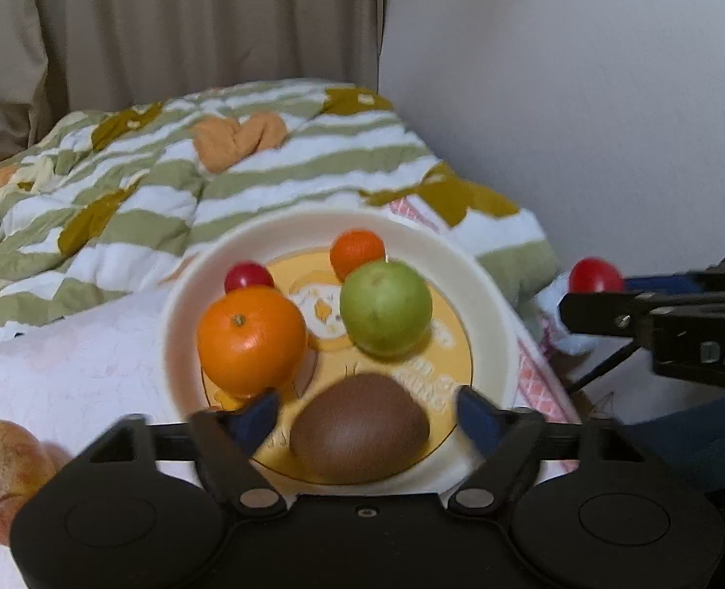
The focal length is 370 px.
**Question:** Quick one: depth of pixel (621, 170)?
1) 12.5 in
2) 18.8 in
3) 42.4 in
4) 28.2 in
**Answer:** 2

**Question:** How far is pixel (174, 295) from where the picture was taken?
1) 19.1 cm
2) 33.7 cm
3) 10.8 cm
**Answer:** 1

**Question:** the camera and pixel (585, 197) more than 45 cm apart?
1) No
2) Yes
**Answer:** 2

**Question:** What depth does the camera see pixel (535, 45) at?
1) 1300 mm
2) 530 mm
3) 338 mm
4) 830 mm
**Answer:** 2

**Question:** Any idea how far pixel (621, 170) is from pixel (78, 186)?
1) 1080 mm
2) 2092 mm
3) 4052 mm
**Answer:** 1

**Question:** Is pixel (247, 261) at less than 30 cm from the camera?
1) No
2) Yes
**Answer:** 2

